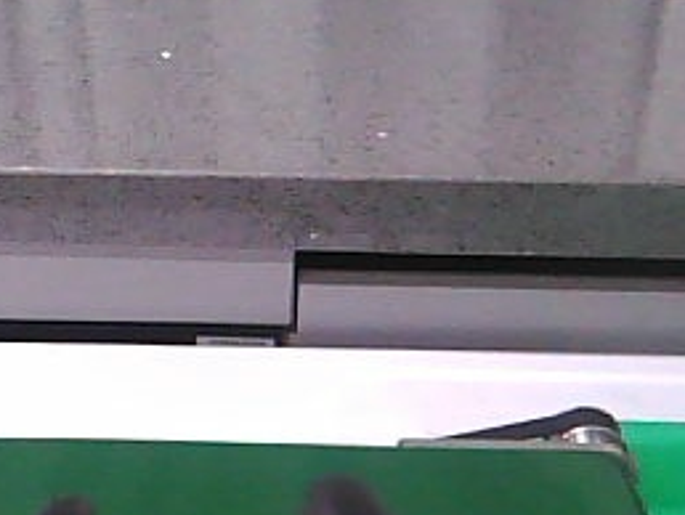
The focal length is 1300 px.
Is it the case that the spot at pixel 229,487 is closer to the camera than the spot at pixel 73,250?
Yes.
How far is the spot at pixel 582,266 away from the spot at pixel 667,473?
13.9 cm.
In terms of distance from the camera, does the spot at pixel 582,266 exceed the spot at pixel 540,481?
Yes.
